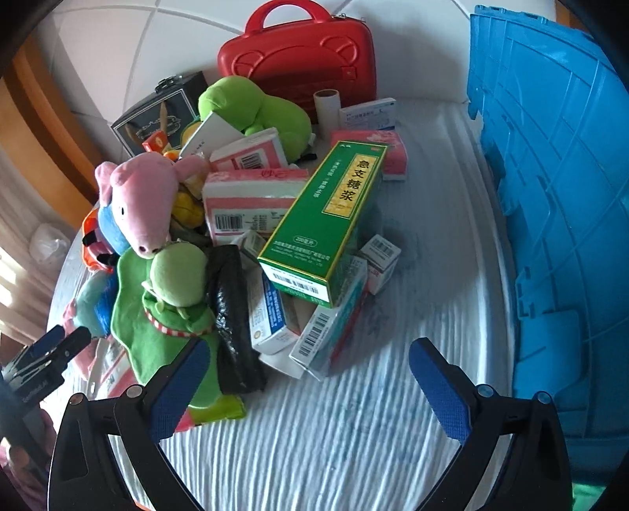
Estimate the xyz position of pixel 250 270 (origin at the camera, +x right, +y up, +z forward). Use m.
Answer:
(-0.065, -0.001, 0.261)

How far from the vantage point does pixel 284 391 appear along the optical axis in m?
0.230

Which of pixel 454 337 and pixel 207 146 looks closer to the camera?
pixel 454 337

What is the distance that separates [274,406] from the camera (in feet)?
0.733

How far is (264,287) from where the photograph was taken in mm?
231

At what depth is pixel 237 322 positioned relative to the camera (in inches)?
8.56

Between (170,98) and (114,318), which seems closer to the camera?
(114,318)

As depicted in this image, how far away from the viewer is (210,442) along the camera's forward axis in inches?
8.20

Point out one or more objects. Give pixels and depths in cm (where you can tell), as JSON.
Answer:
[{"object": "glossy red case", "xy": [298, 59]}, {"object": "round table", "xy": [354, 432], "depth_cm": 19.7}, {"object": "long green box", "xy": [326, 219], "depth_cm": 17.4}, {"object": "ribbed blue crate", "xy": [550, 196]}]

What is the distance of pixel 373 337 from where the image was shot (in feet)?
0.792

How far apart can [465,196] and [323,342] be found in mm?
301

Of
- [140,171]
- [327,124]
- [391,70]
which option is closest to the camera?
[140,171]

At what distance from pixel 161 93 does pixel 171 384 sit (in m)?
0.615

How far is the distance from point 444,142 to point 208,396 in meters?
0.538

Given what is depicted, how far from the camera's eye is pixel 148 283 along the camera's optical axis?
8.27 inches

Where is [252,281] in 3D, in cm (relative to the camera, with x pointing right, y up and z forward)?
(-6.0, -1.3, 24.9)

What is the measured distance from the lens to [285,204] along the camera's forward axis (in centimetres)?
24.9

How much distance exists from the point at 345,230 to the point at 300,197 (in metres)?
0.051
